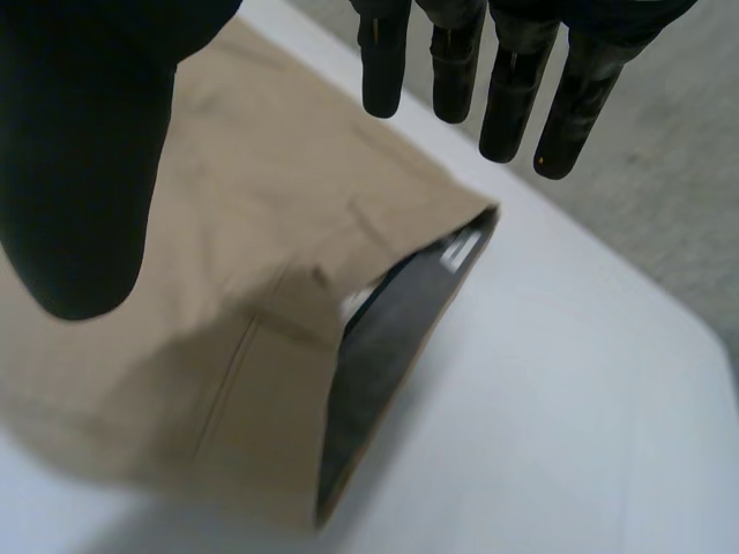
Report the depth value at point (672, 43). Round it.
about 0.51 metres
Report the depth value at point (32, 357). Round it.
about 0.18 metres
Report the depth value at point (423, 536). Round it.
about 0.21 metres
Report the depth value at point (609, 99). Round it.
about 0.56 metres
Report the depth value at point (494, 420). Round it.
about 0.28 metres
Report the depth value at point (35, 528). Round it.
about 0.15 metres
